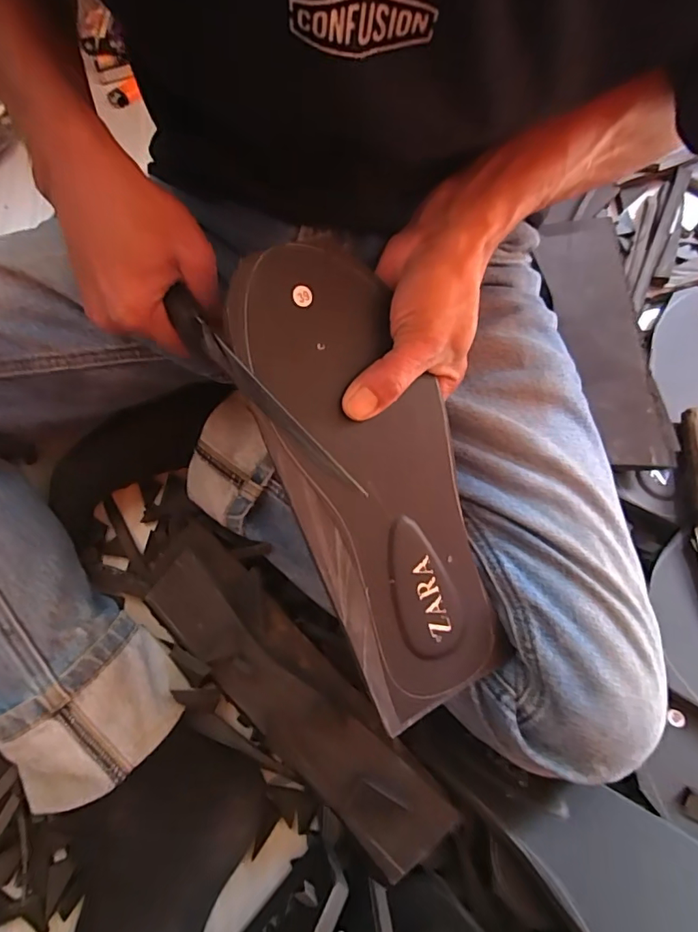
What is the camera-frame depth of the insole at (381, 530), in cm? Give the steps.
Edge pixels: (280, 245), (464, 686)
Actual size across the line of sight: about 26.0 cm
Size in pixels = sqrt((464 - 280)^2 + (686 - 245)^2) = 478 px
Focal length: about 500 px
Distance = focal length * actual size / size in pixels = 500 * 26.0 / 478 = 27.2 cm
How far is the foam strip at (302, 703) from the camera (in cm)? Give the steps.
Edge pixels: (162, 551), (433, 854)
Actual size across the line of sight: about 28.5 cm
Size in pixels = sqrt((433 - 162)^2 + (854 - 551)^2) = 407 px
Distance = focal length * actual size / size in pixels = 500 * 28.5 / 407 = 35.0 cm
